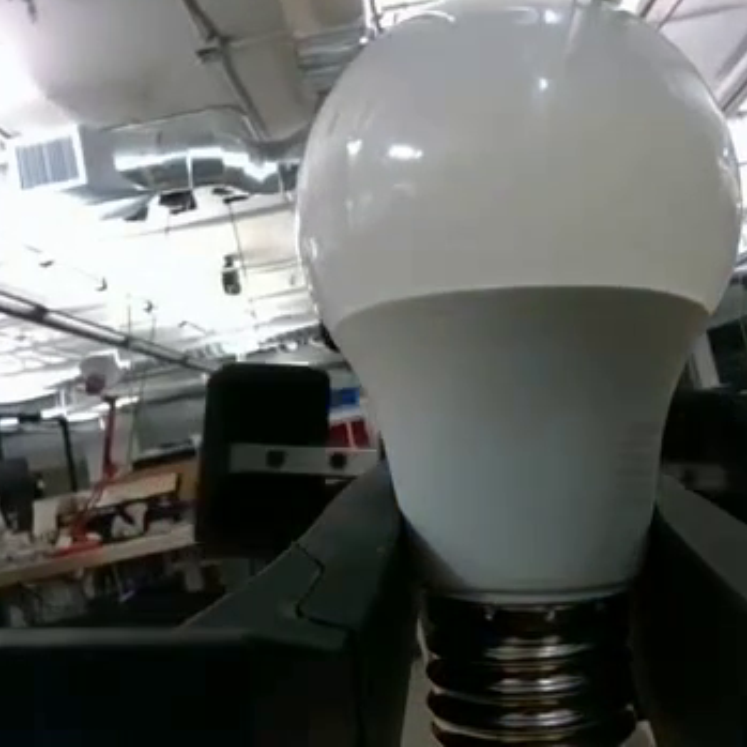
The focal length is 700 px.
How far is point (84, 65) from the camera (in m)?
3.204
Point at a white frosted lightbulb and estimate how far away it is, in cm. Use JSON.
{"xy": [519, 189], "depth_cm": 7.3}
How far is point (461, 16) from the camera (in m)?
0.079
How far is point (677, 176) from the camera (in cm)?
7.7
